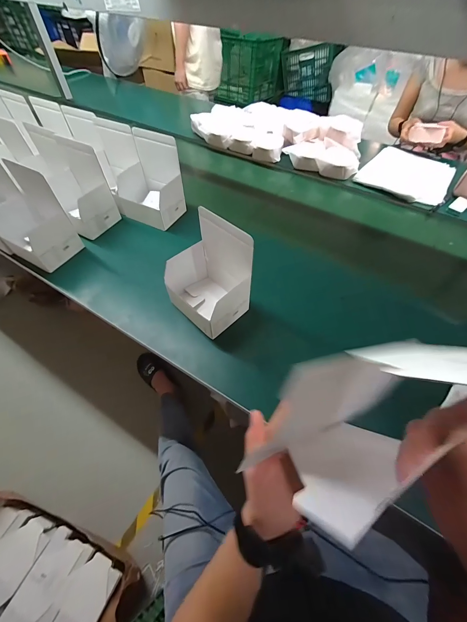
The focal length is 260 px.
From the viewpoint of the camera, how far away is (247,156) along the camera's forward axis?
1.042 metres

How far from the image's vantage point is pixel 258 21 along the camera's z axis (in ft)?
1.525

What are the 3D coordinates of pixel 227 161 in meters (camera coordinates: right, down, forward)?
(-0.027, -0.639, 1.118)

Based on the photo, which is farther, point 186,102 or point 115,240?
point 186,102

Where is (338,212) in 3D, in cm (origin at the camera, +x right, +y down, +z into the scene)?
(40.7, -38.2, 101.4)

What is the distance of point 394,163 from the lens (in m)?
1.074

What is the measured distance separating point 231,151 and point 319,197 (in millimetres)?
405

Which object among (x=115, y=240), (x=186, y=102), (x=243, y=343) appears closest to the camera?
(x=243, y=343)

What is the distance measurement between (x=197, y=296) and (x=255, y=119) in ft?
3.035

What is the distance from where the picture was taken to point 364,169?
3.828 feet

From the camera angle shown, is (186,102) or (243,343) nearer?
(243,343)

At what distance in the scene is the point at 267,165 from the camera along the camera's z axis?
40.49 inches

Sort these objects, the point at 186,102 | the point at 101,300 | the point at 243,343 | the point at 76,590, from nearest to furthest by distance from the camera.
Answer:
the point at 243,343
the point at 101,300
the point at 76,590
the point at 186,102

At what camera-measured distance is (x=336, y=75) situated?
193.1 cm

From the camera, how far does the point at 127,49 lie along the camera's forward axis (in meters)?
1.512

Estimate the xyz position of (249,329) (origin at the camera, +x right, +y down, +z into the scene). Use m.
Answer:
(0.034, 0.039, 0.567)

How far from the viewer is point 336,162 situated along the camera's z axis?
3.040 ft

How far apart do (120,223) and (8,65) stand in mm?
2012

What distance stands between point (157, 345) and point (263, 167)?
0.852 m

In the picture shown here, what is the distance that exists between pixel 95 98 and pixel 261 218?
5.600 ft

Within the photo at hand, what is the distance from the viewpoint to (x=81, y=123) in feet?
2.670

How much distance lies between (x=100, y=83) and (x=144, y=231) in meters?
1.697
